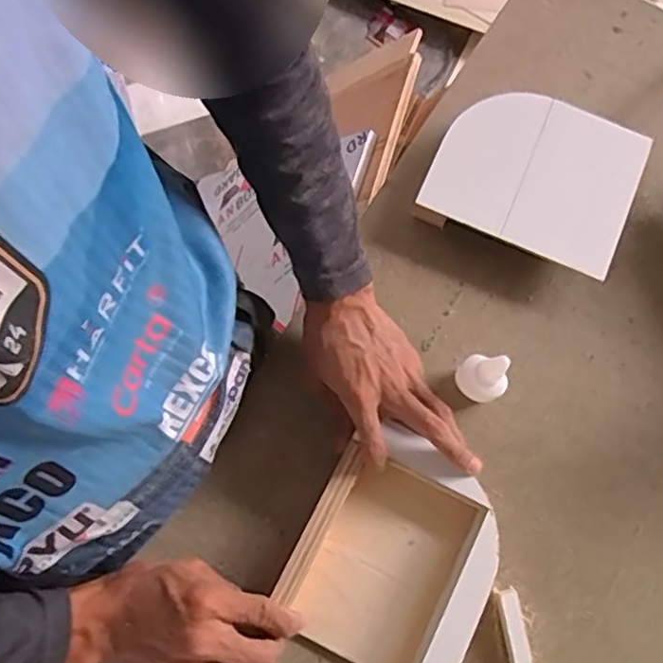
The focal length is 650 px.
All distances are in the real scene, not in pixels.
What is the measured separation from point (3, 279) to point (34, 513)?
17.8 cm

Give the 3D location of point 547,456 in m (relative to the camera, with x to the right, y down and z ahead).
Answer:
(0.185, 0.107, 0.545)

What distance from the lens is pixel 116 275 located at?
375mm

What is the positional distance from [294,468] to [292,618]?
11.6 centimetres

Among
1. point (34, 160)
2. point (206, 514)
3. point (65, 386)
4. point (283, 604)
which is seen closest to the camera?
point (34, 160)

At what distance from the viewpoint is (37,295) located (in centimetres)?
30.8

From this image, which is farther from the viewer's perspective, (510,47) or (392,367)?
(510,47)

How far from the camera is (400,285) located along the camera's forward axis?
582 millimetres

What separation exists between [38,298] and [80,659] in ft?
0.918

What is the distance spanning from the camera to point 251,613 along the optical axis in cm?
47.2

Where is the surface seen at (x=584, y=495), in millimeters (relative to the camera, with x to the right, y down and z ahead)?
(214, 139, 538)

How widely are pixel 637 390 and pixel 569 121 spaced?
251 mm

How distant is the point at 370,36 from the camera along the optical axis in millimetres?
1561

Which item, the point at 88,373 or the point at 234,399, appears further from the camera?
the point at 234,399

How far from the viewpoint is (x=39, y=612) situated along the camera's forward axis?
1.456 feet

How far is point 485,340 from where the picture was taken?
1.857 ft

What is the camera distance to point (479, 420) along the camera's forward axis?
550mm

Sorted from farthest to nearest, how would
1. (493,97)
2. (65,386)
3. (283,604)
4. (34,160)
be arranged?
(493,97) > (283,604) > (65,386) > (34,160)

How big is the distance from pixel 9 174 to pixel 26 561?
0.843 feet

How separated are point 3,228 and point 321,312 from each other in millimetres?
262

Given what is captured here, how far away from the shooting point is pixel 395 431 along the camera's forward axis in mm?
523

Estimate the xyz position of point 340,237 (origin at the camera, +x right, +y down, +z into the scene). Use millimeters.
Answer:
(7, -71, 491)

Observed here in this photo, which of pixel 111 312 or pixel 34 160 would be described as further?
pixel 111 312
